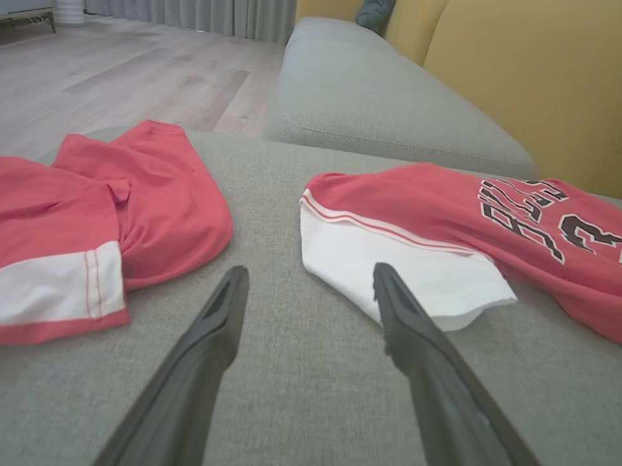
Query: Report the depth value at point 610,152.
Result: 0.560 m
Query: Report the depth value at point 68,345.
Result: 0.158 m
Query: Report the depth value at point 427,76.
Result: 1.070 m
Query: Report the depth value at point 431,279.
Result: 0.206 m
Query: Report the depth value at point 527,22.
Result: 0.812 m
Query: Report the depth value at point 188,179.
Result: 0.267 m
